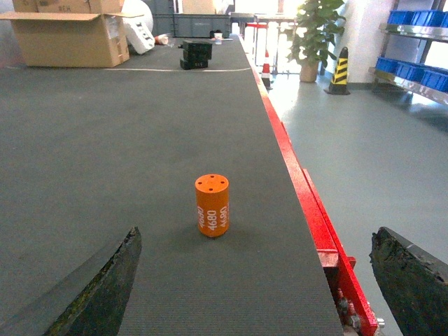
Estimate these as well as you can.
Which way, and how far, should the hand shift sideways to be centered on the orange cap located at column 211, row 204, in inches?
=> left 1.4 in
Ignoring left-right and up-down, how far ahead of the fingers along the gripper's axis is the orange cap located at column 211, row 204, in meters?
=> 0.216 m
